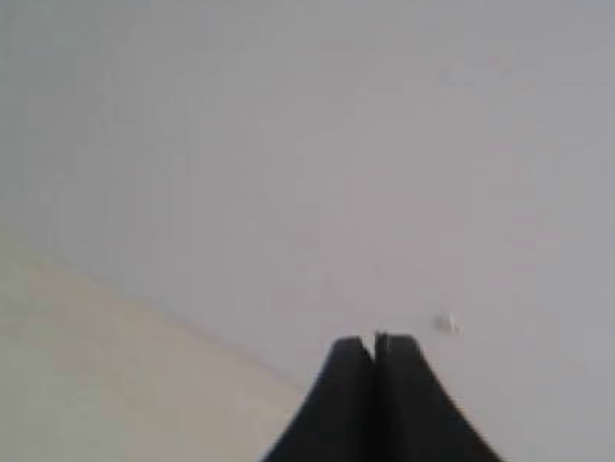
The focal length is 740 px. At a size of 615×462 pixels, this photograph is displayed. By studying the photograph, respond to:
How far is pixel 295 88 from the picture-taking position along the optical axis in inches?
25.11

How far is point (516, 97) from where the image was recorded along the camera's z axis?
61.0cm

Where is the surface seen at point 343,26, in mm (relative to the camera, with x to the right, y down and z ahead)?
(30, -172, 616)

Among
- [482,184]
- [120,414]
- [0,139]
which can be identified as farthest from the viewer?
[0,139]

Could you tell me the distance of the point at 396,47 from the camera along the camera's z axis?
0.61 meters

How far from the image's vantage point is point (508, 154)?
0.62m

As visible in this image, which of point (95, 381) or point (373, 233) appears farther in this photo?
point (373, 233)

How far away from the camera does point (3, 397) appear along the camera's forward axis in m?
0.54

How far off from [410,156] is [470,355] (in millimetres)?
196

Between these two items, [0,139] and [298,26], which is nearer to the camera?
[298,26]

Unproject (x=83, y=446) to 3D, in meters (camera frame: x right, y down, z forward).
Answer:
(-0.150, 0.145, 0.529)

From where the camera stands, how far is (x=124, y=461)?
535 millimetres

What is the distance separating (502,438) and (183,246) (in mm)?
349

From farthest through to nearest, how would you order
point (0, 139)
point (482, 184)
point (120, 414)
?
point (0, 139), point (482, 184), point (120, 414)

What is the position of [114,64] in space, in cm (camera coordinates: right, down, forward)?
(-16.7, -14.6, 65.7)

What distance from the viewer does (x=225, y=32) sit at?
2.078ft

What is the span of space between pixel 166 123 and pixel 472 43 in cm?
27.4

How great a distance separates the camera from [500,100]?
613 mm

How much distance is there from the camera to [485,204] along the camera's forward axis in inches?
25.24

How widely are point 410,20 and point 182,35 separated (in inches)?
7.69

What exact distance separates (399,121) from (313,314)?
19.8 centimetres

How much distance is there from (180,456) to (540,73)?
41.3cm

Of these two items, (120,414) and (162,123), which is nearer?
(120,414)
